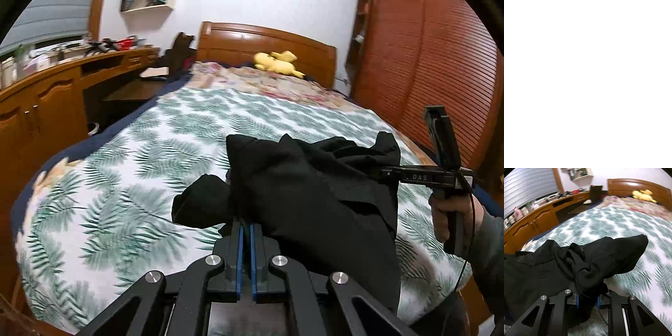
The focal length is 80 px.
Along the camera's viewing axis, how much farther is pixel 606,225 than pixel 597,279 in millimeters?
391 mm
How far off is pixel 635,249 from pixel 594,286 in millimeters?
73 mm
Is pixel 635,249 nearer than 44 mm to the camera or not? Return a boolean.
false
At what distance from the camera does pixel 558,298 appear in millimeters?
65 mm
